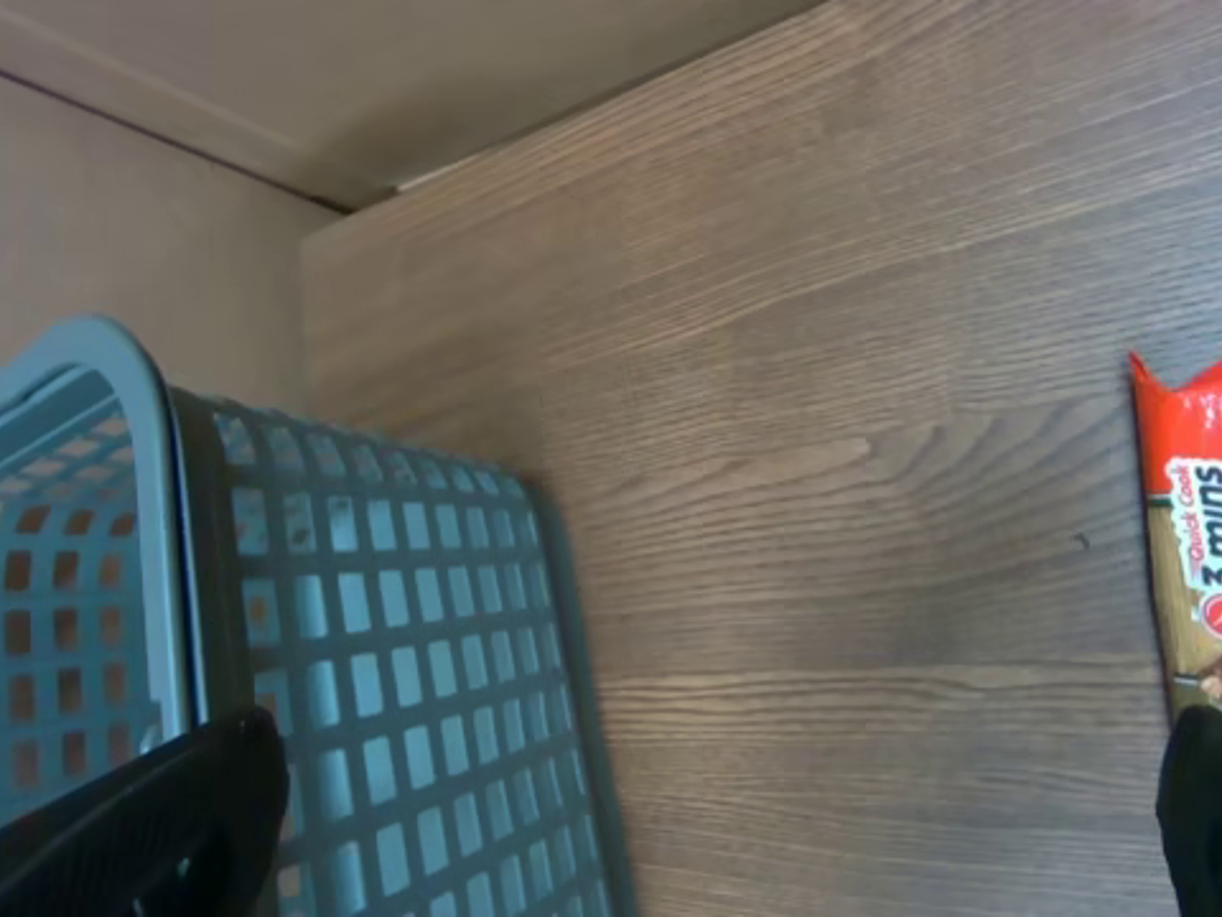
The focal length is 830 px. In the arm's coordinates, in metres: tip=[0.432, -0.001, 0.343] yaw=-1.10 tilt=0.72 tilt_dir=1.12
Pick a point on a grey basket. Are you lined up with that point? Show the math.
Grey basket: pixel (179, 556)
Going straight down, the gripper lands at: (1042, 593)
Gap right in the image ≈ -0.250 m
Gap up in the image ≈ 0.017 m
Image right, in the arm's axes = (cos(yaw), sin(yaw)) = (cos(-1.10), sin(-1.10)) = (0.454, -0.891)
Image up, in the arm's axes = (-sin(yaw), cos(yaw)) = (0.891, 0.454)
Move = gap right × image right + gap up × image up = -0.250 × (0.454, -0.891) + 0.017 × (0.891, 0.454) = (-0.098, 0.230) m
New position = tip + move = (0.432, -0.001) + (-0.098, 0.230) = (0.334, 0.229) m
Distance to move = √((-0.098)² + 0.230²) = 0.250 m
Lined up (within 0.02 m)? 0.250 ≥ 0.02, so no
